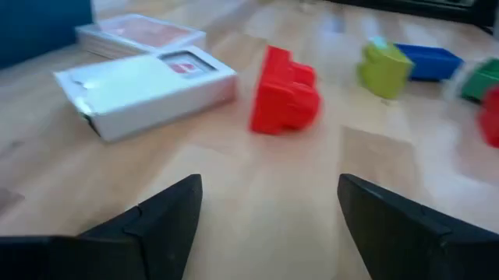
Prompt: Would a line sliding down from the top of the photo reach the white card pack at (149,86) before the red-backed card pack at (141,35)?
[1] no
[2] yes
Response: 1

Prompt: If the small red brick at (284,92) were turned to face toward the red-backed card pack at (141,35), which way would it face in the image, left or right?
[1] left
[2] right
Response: 1

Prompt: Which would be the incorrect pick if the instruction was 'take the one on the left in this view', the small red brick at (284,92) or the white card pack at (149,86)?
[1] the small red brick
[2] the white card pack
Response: 1

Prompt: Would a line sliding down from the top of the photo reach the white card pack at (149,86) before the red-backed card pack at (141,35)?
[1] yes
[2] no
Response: 2

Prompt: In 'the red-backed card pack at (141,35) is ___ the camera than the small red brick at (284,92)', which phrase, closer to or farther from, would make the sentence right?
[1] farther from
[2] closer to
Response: 1

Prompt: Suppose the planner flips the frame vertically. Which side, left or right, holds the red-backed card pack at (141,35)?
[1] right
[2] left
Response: 2

